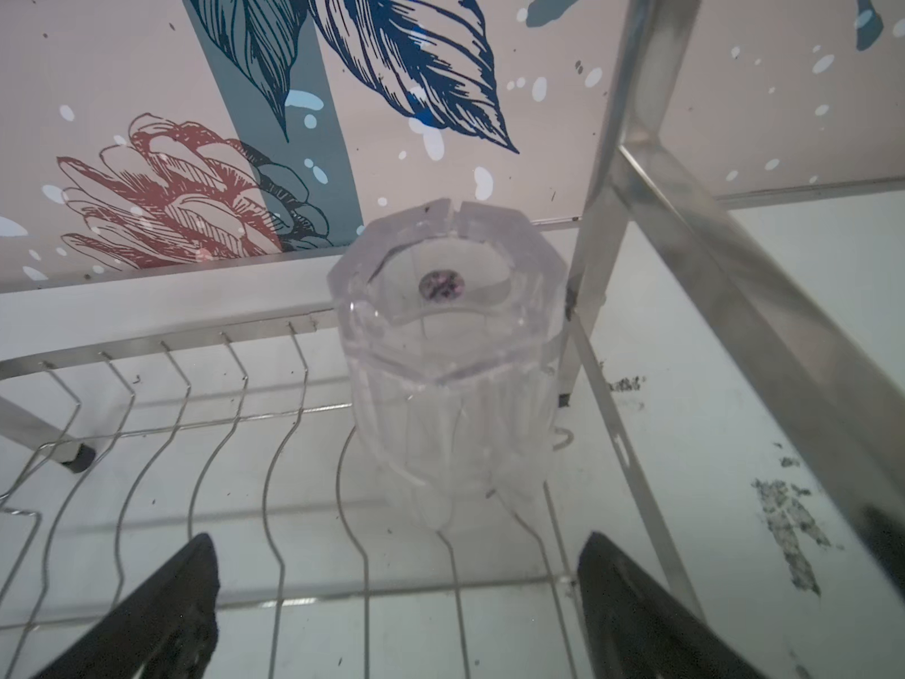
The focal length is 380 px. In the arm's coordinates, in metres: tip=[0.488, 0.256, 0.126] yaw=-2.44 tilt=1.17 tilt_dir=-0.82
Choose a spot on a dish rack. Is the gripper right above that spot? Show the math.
Dish rack: at (740, 295)
Spot straight below the gripper: (428, 610)
Gap right in the picture ~ 0.080 m
Gap up in the picture ~ 0.036 m
Picture right, in the arm's axes = (cos(yaw), sin(yaw)) = (cos(-2.44), sin(-2.44)) = (-0.764, -0.645)
Picture up, in the arm's axes = (-sin(yaw), cos(yaw)) = (0.645, -0.764)
Move = gap right * picture right + gap up * picture up = 0.080 * (-0.764, -0.645) + 0.036 * (0.645, -0.764) = (-0.038, -0.079) m
Goal = tip + move = (0.488, 0.256) + (-0.038, -0.079) = (0.450, 0.177) m
Distance to move = sqrt((-0.038)**2 + (-0.079)**2) = 0.088 m
Lined up (within 0.02 m)? 0.088 >= 0.02, so no
